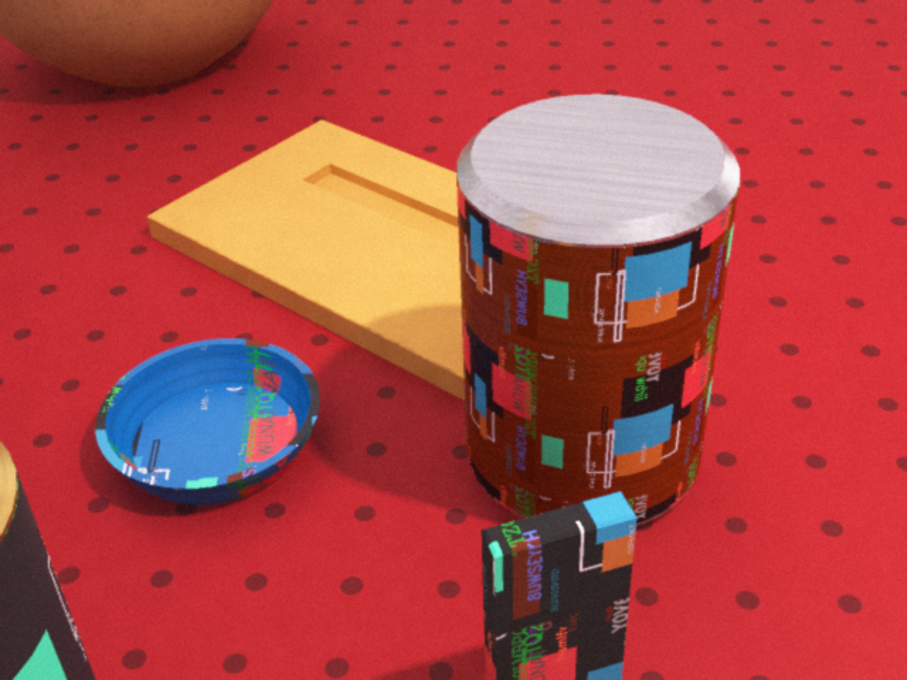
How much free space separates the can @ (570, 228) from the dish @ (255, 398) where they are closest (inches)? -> About 1.9 inches
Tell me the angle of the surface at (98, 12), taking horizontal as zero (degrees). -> About 77 degrees
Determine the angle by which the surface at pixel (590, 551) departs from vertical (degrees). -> About 0 degrees
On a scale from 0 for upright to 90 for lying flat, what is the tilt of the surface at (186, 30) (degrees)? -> About 24 degrees
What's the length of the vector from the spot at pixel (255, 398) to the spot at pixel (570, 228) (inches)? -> About 6.2 inches
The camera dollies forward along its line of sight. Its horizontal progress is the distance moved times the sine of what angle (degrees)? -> About 51 degrees
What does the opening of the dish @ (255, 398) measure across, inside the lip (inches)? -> About 2.6 inches
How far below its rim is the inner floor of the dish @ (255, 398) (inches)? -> About 0.5 inches
